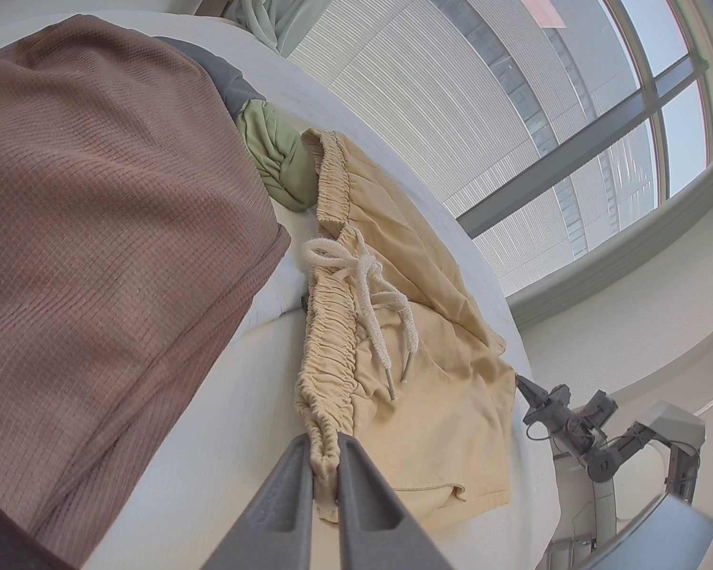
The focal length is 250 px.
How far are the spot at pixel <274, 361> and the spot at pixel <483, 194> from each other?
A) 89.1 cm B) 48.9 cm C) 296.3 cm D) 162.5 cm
D) 162.5 cm
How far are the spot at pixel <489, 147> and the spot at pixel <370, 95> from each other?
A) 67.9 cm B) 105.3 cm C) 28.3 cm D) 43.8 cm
A) 67.9 cm
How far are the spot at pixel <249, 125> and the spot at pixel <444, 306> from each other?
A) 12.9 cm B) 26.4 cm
B) 26.4 cm
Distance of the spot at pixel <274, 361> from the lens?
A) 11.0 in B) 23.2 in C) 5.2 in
C) 5.2 in
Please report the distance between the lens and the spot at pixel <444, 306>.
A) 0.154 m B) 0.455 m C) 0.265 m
C) 0.265 m
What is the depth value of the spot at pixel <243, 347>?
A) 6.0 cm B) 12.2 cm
B) 12.2 cm
